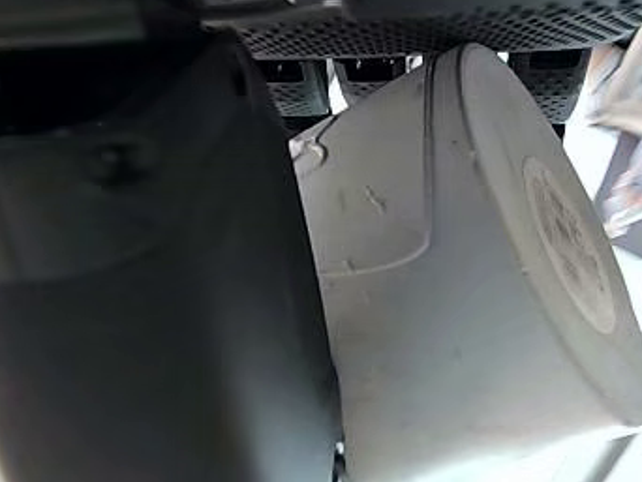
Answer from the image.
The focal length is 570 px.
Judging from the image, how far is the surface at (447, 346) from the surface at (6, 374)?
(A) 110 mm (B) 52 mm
(B) 52 mm
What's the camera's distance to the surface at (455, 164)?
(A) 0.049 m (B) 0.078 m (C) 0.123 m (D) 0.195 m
(B) 0.078 m
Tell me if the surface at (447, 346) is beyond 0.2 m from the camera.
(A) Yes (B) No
(B) No
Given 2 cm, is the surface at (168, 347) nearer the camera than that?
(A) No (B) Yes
(A) No
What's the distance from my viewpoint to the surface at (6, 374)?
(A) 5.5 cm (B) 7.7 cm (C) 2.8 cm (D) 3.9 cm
(A) 5.5 cm
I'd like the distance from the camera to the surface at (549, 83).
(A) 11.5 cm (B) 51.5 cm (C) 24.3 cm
(A) 11.5 cm
